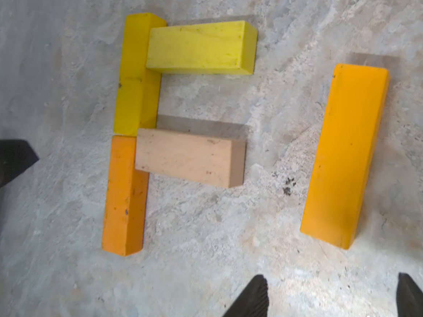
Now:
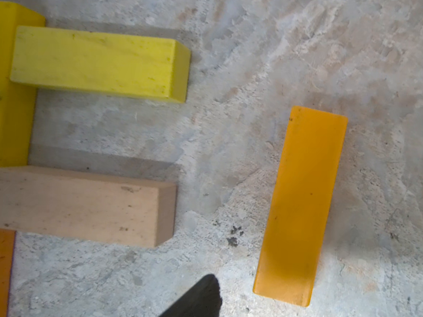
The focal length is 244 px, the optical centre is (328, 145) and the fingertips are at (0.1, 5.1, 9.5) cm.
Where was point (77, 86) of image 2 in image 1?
[181, 66]
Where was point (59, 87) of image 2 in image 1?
[172, 69]
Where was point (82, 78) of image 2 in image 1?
[185, 60]
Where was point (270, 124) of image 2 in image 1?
[319, 86]
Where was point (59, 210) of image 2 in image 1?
[170, 157]
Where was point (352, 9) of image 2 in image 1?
out of view
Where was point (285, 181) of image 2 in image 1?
[327, 133]
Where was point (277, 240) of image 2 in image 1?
[320, 186]
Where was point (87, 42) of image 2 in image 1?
[188, 32]
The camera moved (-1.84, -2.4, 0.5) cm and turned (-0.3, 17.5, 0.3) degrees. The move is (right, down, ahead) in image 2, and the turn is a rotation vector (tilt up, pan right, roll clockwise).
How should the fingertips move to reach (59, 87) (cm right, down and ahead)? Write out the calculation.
Match in image 1: (172, 69)
Lens distortion: small
Corrected for the turn = (172, 69) rotated by (0.3, -17.5, -0.3) degrees = (35, 45)
Disparity in y = 45 − 87 = -42 px
Pixels from centre = 45 − 145 = -100 px
Depth = (focal length × move down − pixels from centre × move ahead) / disparity = (244 × (-2.4) − (-100) × 0.5) / (-42) = (-585.6 − (-50)) / (-42) = -535.6 / (-42) = 12.8 cm
Right of the camera = (x − centre x) × depth / focal length = (59 − 328) × 12.8 / 244 = -14.1 cm
Down from the camera = (y − centre y) × depth / focal length = (87 − 145) × 12.8 / 244 = -3.0 cm
Offset = (right, down, depth) − fingertips = (-14.1, -3.0, 12.8) − (0.1, 5.1, 9.5) = (-14.2, -8.1, 3.3) cm
Is that point where the fingertips would close? no
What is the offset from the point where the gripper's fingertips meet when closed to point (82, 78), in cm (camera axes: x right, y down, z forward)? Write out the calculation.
Match in image 1: (185, 60)
Lens distortion: small, but non-square pixels can throw off triangulation
Depth ≈ 13.1 cm
Right of the camera ≈ -13.2 cm
Down from the camera ≈ -3.4 cm
Offset = (right, down, depth) − fingertips = (-13.2, -3.4, 13.1) − (0.1, 5.1, 9.5) = (-13.3, -8.5, 3.6) cm
Is that point where the fingertips would close? no
